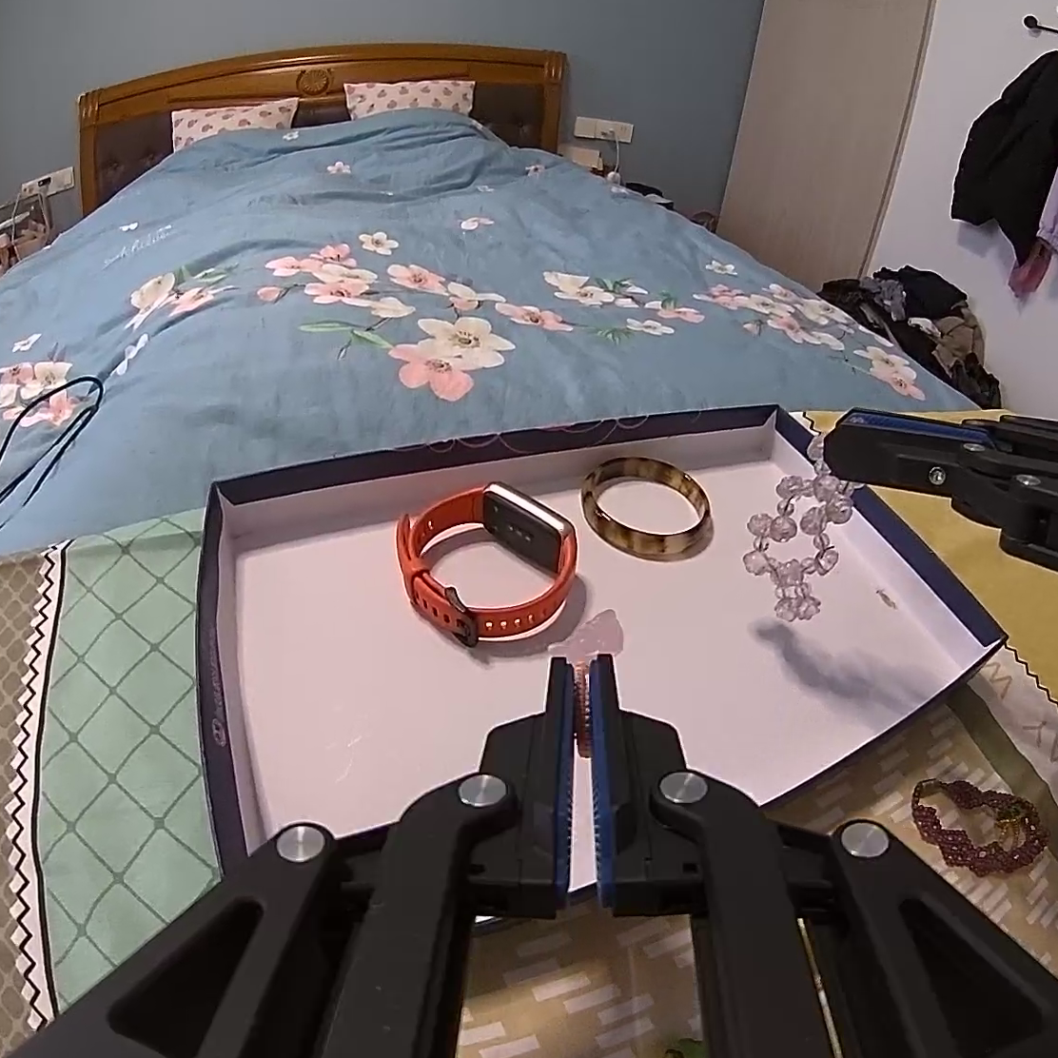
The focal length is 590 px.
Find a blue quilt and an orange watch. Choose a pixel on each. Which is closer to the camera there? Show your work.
Blue quilt: pixel (207, 325), depth ≈ 45.6 cm
Orange watch: pixel (519, 523), depth ≈ 23.5 cm
Comparison: 23.5 < 45.6
Closer to the camera: orange watch
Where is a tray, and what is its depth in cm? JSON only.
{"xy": [340, 708], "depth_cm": 18.1}
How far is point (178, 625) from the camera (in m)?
0.19
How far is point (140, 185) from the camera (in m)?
1.10
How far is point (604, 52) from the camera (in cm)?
174.3
